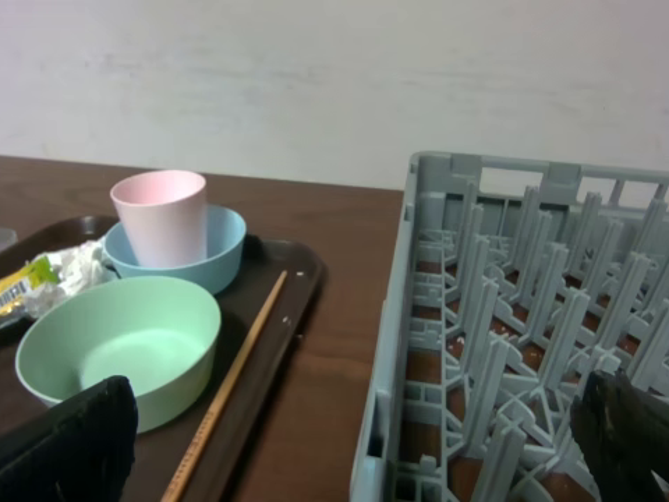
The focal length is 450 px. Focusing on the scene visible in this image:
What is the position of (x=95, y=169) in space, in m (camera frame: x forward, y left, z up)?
(0.661, 0.345, 0.118)

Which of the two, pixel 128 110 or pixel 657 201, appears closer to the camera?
pixel 657 201

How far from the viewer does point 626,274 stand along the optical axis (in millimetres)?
300

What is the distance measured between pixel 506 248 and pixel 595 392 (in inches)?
14.83

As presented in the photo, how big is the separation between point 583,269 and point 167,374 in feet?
1.24

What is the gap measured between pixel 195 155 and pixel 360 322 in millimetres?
401

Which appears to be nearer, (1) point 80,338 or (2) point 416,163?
(1) point 80,338

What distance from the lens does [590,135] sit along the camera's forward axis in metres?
0.52

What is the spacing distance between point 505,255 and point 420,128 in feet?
0.69

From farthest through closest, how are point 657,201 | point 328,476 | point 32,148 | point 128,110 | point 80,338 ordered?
point 32,148 → point 128,110 → point 657,201 → point 80,338 → point 328,476

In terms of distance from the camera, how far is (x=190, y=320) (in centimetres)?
34.4

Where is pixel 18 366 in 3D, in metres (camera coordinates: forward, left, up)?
(0.260, 0.179, -0.065)

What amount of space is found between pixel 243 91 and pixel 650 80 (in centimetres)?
47.9

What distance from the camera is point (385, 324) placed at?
0.732ft

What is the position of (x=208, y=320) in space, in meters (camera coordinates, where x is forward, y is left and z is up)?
(0.334, 0.092, -0.050)

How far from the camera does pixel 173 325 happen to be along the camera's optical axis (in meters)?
0.35

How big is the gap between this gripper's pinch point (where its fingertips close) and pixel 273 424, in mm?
211

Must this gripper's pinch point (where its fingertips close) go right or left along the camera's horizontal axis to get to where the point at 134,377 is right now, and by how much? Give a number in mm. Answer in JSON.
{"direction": "left", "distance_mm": 140}

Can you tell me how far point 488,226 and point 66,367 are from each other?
14.91 inches

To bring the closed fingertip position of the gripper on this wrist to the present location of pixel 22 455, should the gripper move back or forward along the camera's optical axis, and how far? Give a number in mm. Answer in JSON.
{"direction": "back", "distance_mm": 30}

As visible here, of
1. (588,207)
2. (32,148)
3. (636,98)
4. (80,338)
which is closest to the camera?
(80,338)

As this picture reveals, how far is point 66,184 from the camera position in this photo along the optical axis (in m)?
0.61

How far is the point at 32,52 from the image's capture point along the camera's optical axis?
0.62 meters

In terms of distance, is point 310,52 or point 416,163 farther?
point 310,52

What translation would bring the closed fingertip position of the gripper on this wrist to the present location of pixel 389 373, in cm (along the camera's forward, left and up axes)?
(9.2, -2.0, -1.6)

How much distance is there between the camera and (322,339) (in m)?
0.36

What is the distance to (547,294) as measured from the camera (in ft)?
1.08
